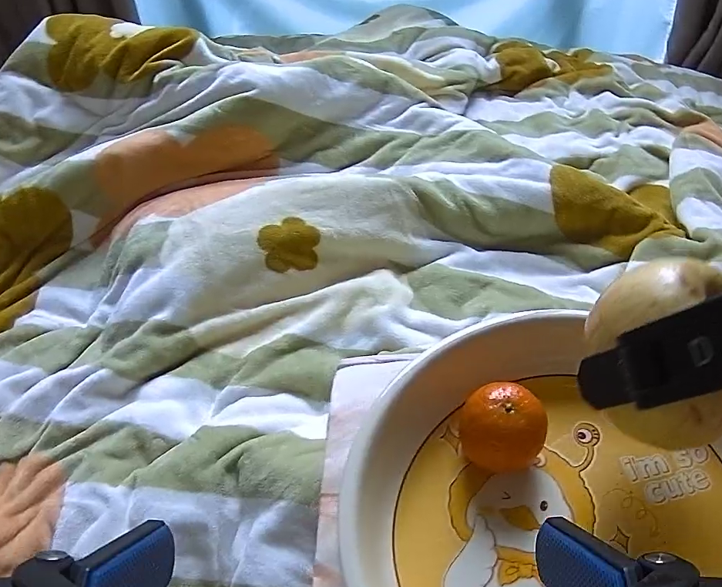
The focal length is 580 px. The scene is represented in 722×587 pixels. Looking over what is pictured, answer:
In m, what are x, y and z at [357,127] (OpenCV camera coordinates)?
(-0.004, -0.227, 0.761)

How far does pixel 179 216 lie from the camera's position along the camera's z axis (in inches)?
24.85

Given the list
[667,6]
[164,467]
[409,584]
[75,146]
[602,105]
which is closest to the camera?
[409,584]

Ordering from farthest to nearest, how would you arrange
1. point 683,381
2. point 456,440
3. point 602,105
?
1. point 602,105
2. point 456,440
3. point 683,381

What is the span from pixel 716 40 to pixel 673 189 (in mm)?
769

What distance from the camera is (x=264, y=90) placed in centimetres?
70.4

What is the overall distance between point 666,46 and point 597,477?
1.465m

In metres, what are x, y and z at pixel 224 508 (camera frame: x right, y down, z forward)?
(-0.105, 0.162, 0.408)

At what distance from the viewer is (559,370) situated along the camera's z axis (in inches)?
10.22

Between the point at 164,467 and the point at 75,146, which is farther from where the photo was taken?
the point at 75,146

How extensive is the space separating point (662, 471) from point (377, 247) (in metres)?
0.420

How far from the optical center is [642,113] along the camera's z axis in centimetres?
82.3

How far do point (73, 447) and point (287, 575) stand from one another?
0.248 meters

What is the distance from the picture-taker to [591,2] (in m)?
1.212

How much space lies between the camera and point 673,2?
118.0 cm

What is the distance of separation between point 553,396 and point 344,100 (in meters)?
0.604

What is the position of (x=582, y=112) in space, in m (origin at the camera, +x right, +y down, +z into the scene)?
(0.353, -0.304, 0.854)

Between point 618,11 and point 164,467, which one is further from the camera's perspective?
point 618,11

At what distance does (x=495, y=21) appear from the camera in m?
1.268

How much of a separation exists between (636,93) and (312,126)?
57.3cm

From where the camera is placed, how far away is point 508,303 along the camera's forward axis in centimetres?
55.2

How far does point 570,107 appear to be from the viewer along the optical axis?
34.25 inches

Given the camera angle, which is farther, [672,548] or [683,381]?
[672,548]
